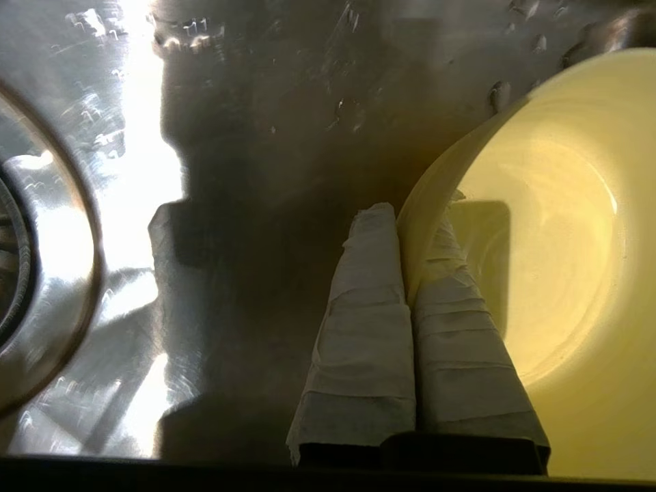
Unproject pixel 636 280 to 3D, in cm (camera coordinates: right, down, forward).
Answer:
(12.5, 1.4, 16.9)

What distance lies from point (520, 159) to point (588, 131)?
0.079 ft

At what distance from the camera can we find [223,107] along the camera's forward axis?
0.456 feet

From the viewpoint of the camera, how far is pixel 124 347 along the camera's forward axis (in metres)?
0.151

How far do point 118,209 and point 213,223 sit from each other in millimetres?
30

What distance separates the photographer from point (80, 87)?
13.4 centimetres

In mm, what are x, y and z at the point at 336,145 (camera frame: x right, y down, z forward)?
(3, -35, 154)

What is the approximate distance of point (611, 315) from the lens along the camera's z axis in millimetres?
174

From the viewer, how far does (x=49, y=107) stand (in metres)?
0.136

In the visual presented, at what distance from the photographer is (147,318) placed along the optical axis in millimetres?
147

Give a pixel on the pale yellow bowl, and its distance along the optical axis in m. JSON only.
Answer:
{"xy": [607, 260], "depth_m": 0.168}

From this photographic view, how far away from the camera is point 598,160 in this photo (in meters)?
0.152

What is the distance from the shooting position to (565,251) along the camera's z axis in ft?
0.534

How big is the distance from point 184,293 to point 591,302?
0.515 feet

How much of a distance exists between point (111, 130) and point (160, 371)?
0.080m
